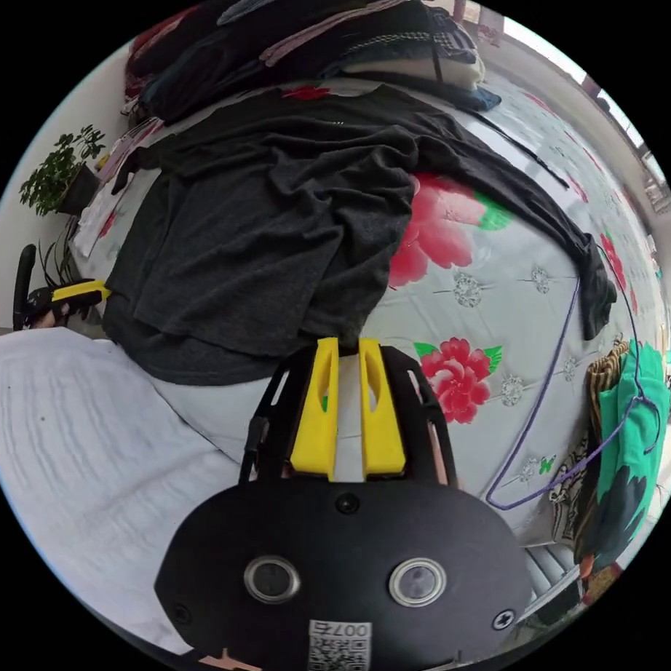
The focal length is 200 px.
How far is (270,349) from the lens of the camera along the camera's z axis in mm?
169

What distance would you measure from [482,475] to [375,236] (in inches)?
9.83

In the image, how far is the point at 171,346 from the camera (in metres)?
0.181

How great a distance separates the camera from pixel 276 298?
0.172 meters

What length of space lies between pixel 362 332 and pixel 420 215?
13.0 centimetres

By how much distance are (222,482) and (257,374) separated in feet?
0.445

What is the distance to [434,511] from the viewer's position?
0.037m

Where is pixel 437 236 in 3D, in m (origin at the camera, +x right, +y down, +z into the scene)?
(0.095, -0.094, 0.166)

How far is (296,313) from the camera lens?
0.550 ft

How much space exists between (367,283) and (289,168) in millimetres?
165

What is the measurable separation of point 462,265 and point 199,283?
262mm

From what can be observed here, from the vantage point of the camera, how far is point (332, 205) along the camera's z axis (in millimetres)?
174

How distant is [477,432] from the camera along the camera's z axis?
147 mm

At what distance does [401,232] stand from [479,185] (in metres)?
0.134

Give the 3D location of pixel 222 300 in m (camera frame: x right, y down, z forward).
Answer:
(-0.107, -0.034, 0.174)

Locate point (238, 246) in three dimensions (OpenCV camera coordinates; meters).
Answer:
(-0.095, -0.088, 0.177)

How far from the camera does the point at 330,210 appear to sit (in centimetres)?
17.4

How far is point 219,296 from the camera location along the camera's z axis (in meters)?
0.174
